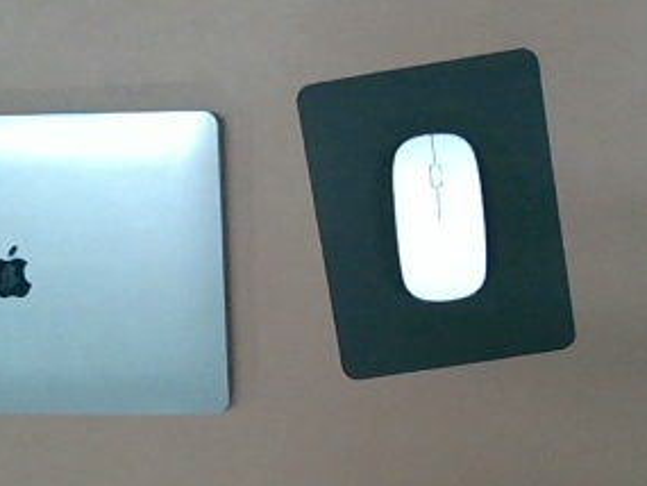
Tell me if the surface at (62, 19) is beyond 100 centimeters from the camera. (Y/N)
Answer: N
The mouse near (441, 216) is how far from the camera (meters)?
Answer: 0.579
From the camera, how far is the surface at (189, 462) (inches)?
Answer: 25.3
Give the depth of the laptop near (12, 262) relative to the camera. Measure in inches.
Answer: 24.4
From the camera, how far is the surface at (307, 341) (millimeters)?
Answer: 624
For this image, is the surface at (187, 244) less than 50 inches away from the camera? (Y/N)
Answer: Y
